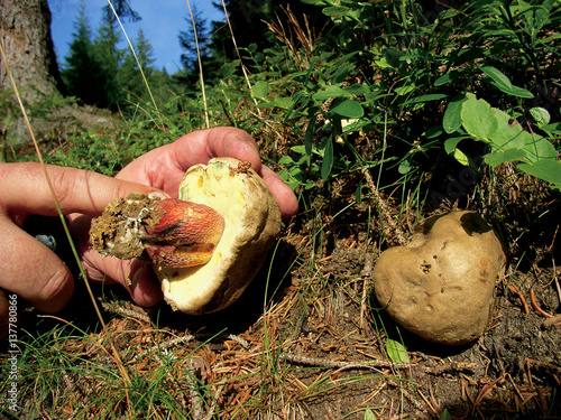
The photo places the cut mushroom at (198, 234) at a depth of 18.9 cm.
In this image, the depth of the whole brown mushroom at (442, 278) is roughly 18.1 cm.
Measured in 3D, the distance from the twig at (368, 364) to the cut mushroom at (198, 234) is 10.6 cm.
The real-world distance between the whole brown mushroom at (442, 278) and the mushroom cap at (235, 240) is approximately 9.7 cm.
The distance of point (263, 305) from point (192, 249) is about 7.0 cm.
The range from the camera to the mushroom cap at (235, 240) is 17.8 cm.
